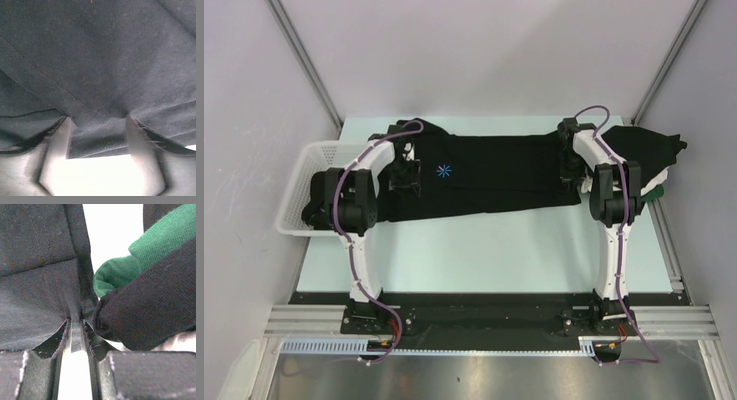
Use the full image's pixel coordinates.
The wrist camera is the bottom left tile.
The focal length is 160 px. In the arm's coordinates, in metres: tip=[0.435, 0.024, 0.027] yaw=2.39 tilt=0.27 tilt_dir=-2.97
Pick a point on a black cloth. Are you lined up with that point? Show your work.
Black cloth: at (10, 306)
Going straight down, the gripper lands at: (75, 321)
Error right in the image ≈ -0.051 m
Error up in the image ≈ 0.031 m
Image right, in the arm's axes = (cos(yaw), sin(yaw)) = (cos(2.39), sin(2.39)) = (-0.731, 0.683)
Image up, in the arm's axes = (-sin(yaw), cos(yaw)) = (-0.683, -0.731)
Move = error right · image right + error up · image up = -0.051 · (-0.731, 0.683) + 0.031 · (-0.683, -0.731) = (0.016, -0.057) m
Target = tip + move = (0.435, 0.024) + (0.016, -0.057) = (0.451, -0.033) m
Distance to move = √(0.016² + (-0.057)²) = 0.059 m
Lined up (within 0.02 m)? 0.059 ≥ 0.02, so no
